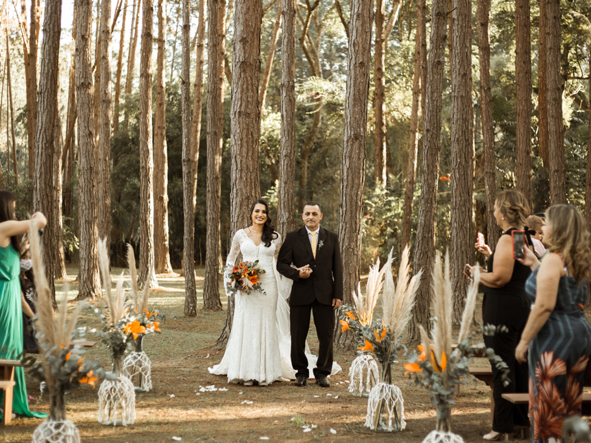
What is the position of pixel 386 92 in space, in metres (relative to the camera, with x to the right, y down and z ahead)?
(3.95, -5.62, 25.59)

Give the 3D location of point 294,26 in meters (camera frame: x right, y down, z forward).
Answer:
(-0.01, -3.88, 11.65)

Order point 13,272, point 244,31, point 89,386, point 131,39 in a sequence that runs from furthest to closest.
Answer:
point 131,39 > point 244,31 > point 89,386 > point 13,272

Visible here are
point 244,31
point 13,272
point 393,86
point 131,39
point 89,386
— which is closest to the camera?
point 13,272

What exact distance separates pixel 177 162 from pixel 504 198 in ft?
81.9

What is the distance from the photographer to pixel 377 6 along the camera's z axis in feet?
68.7

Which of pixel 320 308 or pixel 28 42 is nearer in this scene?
pixel 320 308

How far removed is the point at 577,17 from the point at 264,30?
17.4 m

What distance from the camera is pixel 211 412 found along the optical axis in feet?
20.0

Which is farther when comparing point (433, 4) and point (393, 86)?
point (393, 86)

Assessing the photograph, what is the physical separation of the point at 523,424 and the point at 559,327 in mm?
1722

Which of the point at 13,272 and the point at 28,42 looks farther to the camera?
the point at 28,42

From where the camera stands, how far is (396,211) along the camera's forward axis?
21493 mm

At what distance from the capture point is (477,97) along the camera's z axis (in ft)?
80.2

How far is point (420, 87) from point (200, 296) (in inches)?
444

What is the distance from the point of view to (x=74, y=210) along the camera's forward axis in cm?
2905

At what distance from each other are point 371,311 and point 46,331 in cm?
374

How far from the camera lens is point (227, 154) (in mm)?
28693

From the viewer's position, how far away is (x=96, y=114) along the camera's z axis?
25174 mm

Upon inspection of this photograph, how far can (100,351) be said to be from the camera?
31.1 ft

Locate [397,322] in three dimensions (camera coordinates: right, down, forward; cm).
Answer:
(96, 95, 554)

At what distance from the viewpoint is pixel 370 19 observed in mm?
9524

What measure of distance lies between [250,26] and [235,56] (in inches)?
20.6
